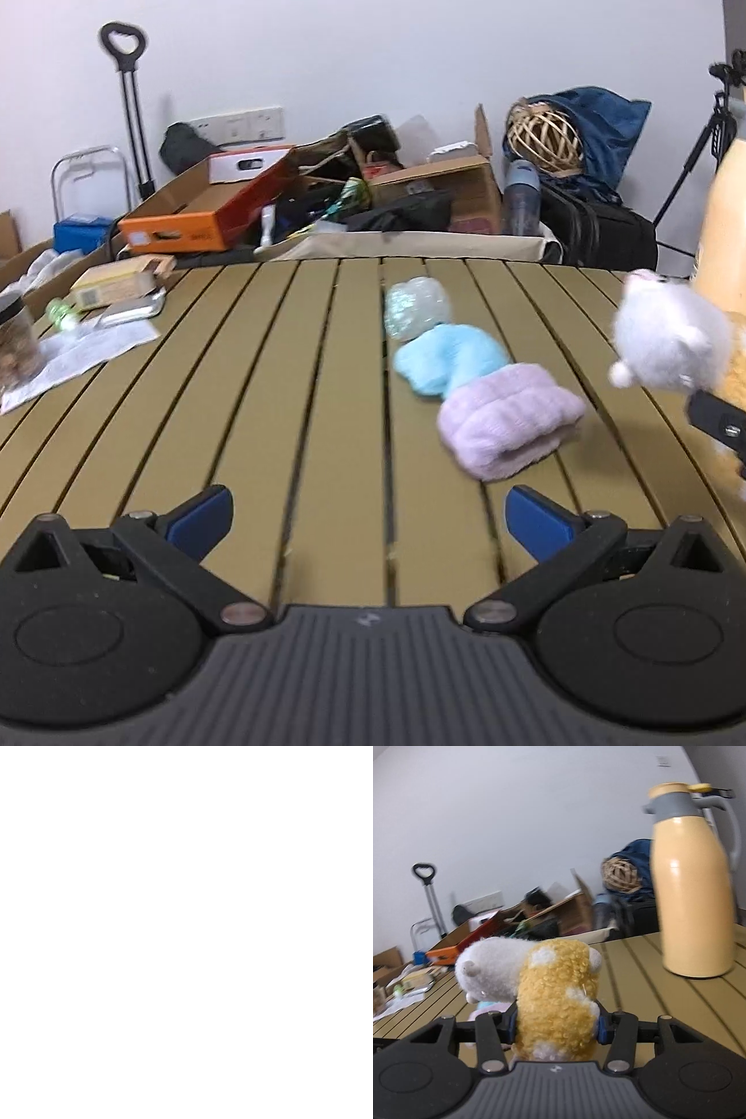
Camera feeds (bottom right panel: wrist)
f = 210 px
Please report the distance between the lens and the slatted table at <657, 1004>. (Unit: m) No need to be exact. 0.26 m.
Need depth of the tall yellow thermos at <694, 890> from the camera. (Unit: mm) 256 mm.
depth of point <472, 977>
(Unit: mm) 130 mm.
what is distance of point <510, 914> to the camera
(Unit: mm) 1084 mm.
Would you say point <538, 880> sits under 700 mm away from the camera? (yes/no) No.
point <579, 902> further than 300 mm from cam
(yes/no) Yes.
